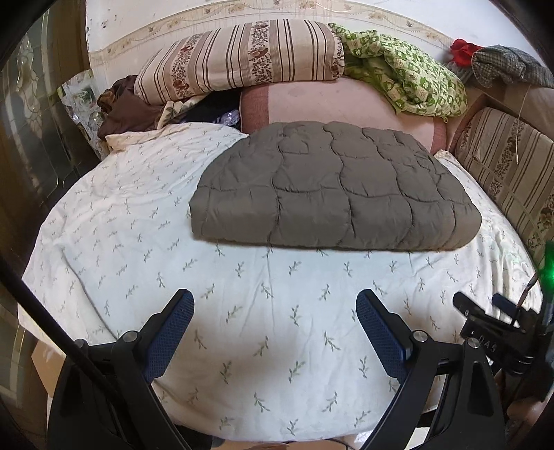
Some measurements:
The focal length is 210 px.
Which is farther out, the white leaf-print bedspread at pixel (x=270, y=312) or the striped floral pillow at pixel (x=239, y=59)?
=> The striped floral pillow.
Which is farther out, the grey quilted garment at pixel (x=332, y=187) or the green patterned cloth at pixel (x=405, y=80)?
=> The green patterned cloth.
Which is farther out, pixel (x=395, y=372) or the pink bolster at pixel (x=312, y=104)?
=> The pink bolster at pixel (x=312, y=104).
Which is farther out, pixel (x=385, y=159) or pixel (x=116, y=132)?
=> Pixel (x=116, y=132).
